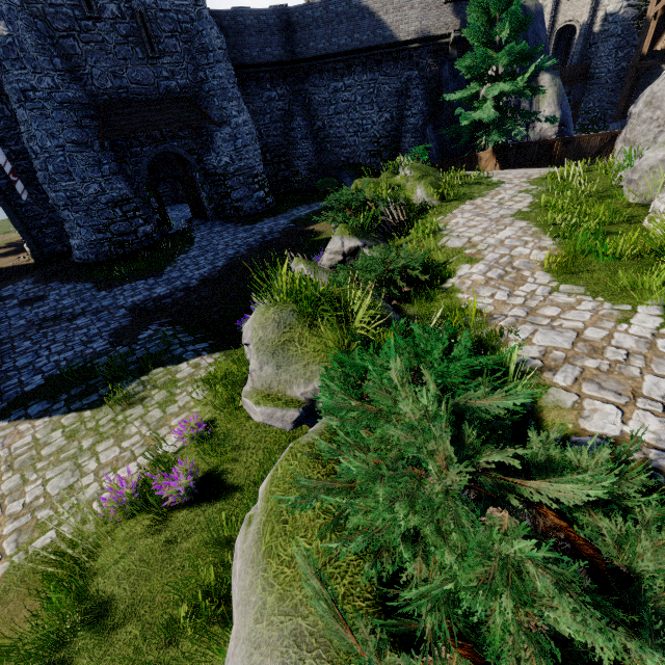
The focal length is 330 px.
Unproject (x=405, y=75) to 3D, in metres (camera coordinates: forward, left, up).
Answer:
(21.56, -4.75, 16.68)

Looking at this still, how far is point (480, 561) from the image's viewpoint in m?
1.60

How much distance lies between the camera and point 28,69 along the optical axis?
13.6 metres

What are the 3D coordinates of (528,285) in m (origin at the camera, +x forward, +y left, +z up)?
(5.56, -3.27, 0.79)

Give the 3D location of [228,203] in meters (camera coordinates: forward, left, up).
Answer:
(21.25, 6.67, 8.27)

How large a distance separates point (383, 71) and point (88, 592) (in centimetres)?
2762

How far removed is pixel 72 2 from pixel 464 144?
69.3 feet

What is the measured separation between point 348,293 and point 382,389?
258cm

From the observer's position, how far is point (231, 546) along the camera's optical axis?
4.25 meters

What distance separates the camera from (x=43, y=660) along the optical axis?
3498 millimetres

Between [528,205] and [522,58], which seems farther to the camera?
[522,58]

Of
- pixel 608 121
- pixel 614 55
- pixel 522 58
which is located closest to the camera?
pixel 522 58

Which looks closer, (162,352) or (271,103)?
(162,352)

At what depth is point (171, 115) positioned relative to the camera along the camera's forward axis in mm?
17453

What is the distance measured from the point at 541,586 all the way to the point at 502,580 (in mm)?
165

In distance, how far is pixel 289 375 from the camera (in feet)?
15.2

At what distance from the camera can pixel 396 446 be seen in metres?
2.19

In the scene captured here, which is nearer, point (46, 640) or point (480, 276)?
point (46, 640)

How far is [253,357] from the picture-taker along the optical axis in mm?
4859

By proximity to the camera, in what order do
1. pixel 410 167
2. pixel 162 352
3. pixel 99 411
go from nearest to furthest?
1. pixel 99 411
2. pixel 162 352
3. pixel 410 167

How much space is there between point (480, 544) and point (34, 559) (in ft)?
21.3

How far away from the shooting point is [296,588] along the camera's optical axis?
233 cm

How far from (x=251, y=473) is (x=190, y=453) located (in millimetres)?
1429
